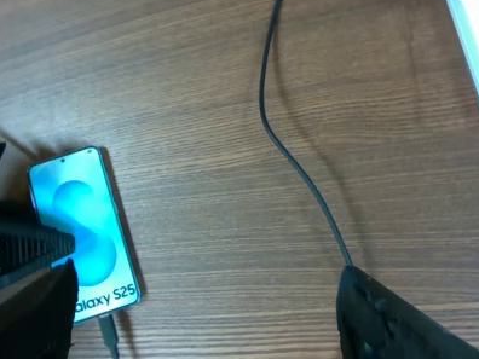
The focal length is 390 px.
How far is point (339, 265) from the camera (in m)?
0.293
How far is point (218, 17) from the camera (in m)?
0.345
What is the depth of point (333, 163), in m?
0.302
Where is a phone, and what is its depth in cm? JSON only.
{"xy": [71, 195], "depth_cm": 35.2}
